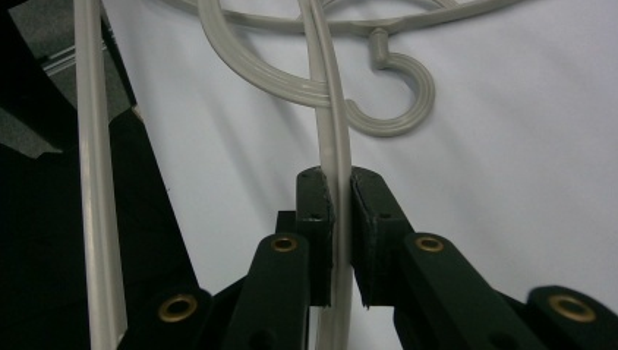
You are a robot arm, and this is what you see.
> Work out how far pixel (169, 160) is from the camera's viewpoint.
Approx. 220 mm.
> How far off is pixel (19, 251) from whoever took this picture?
Approx. 216 mm.
> Give the depth of pixel (517, 185) relative to the camera.
Approx. 188 mm.
> Length of the straight line joining pixel (278, 104) and pixel (517, 185)?
Approx. 161 mm.
> Estimate the real-world distance between pixel (19, 251) and pixel (57, 13).
Approx. 1255 mm.
> I'd like to know the distance between pixel (169, 160) and pixel (460, 95).
Approx. 204 mm.
> which of pixel (57, 13) and pixel (545, 177) does the camera see from farther away
Pixel (57, 13).
> what depth is pixel (460, 95) at
Approx. 213 mm.
